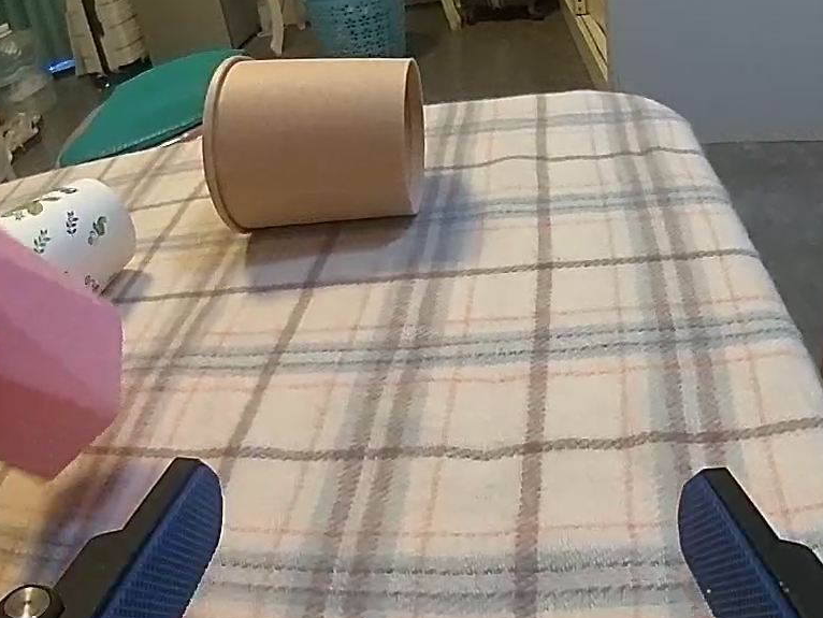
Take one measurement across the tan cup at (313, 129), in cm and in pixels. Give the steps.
True size ~ 7.4 cm
Opposite edges: (313, 59), (313, 223)
Size in the image = 223 - 59 = 164 px
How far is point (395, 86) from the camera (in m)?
0.271
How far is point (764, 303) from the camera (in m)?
0.230
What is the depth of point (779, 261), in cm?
106.3
